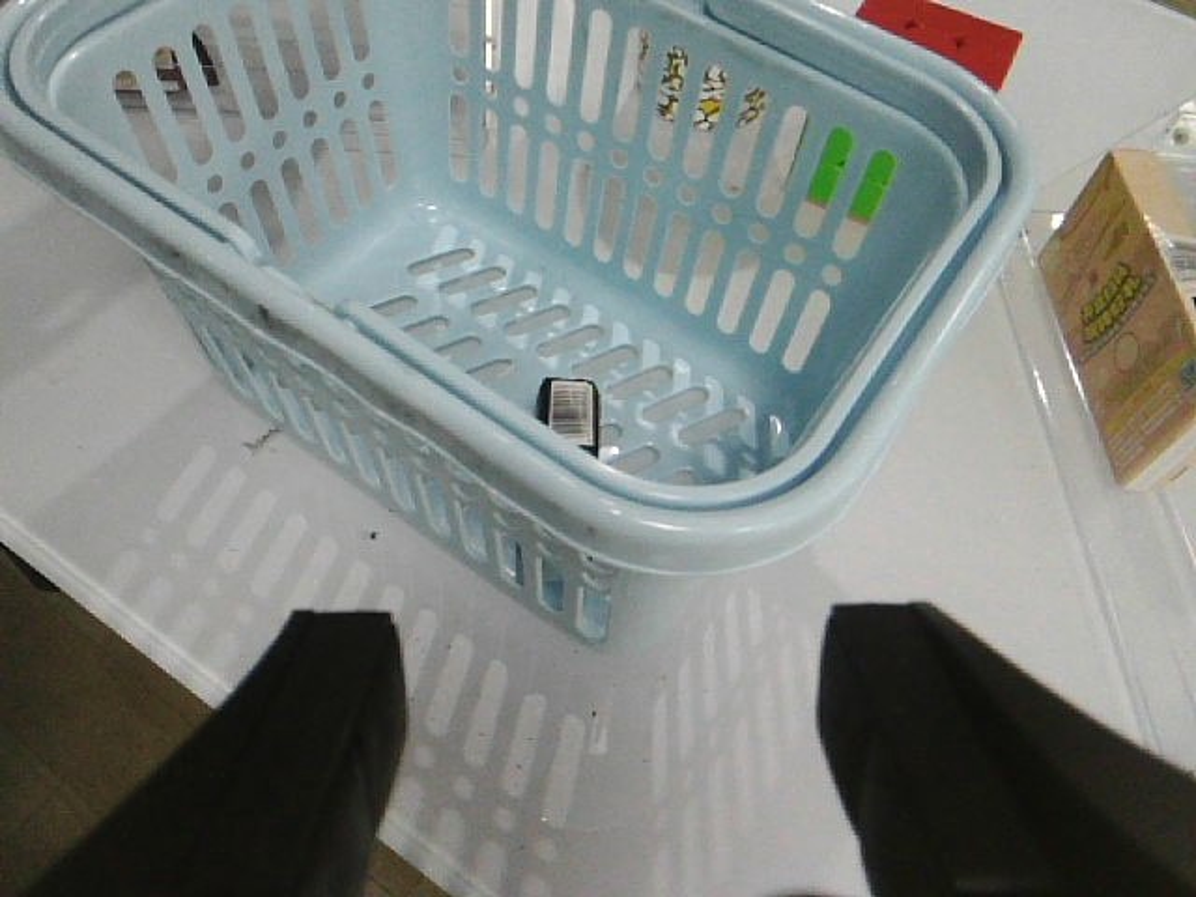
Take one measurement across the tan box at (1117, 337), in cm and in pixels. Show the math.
Actual size ≈ 16.5 cm
Edges: (1117, 152), (1117, 479)
Apparent size = 479 − 152 = 327 px
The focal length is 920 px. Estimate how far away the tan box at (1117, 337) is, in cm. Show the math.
Depth = focal length × actual size / apparent size = 920 × 16.5 / 327 = 46.4 cm
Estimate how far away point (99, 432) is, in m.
0.435
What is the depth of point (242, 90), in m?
0.387
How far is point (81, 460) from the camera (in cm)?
42.7
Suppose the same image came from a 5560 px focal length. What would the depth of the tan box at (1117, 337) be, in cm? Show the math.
Depth = focal length × actual size / apparent size = 5560 × 16.5 / 327 = 280.6 cm
